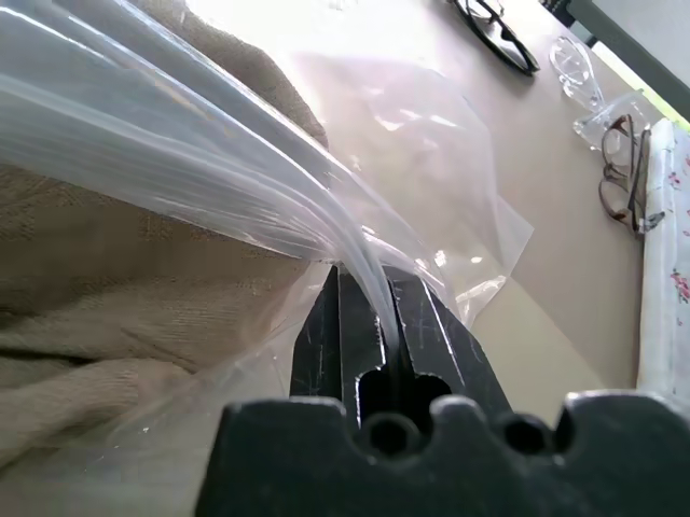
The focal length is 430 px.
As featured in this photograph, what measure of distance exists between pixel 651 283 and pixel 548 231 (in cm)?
7.5

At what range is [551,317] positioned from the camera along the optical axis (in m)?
0.25

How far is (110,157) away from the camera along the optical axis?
0.10m

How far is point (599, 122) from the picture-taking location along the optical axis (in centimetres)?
39.8

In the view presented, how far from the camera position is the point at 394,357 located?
7.0 centimetres

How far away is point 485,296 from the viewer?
0.780 ft

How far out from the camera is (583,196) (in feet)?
1.09

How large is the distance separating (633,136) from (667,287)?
0.20 metres

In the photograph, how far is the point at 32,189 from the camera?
0.11m

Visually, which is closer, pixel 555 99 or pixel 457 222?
pixel 457 222

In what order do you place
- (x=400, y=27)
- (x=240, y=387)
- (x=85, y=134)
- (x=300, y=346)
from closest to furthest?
(x=300, y=346)
(x=85, y=134)
(x=240, y=387)
(x=400, y=27)

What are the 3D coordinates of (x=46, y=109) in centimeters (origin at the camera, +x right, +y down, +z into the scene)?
(-6.9, -3.5, 9.9)

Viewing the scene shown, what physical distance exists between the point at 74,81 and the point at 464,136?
25.3cm

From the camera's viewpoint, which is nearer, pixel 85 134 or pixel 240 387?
pixel 85 134

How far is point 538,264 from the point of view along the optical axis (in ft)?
0.88

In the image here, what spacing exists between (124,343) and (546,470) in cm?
10.8

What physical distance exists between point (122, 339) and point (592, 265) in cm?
29.1

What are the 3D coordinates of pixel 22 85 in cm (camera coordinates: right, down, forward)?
(-7.4, -4.0, 9.8)

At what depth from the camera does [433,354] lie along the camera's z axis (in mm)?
68

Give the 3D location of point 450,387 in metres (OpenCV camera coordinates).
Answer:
(0.016, 0.020, 0.064)

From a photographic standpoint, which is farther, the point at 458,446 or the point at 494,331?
the point at 494,331

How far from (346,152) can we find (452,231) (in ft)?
0.26

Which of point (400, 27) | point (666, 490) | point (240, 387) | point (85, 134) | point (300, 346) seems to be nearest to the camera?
point (666, 490)
